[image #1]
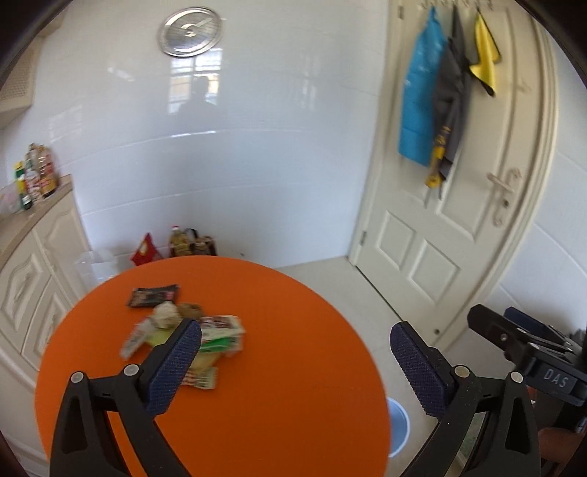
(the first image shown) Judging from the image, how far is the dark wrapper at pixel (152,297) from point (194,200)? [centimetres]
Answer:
89.9
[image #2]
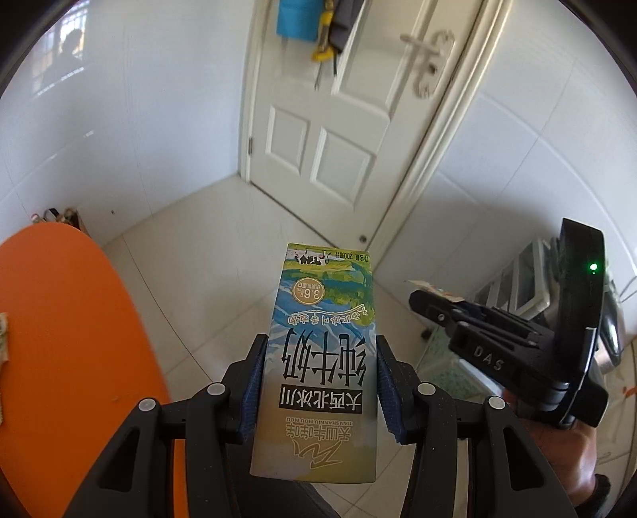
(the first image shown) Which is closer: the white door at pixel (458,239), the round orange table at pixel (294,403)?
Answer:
round orange table
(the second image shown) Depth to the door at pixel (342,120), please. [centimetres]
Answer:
89.5
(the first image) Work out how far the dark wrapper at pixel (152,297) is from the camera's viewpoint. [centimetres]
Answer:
36.6
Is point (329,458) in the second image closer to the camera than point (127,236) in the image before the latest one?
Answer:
Yep.
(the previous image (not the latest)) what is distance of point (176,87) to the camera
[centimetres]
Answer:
79.2
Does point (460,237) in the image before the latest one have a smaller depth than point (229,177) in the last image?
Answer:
Yep.
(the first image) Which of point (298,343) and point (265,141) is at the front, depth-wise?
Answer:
point (298,343)
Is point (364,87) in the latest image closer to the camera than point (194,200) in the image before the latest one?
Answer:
Yep.
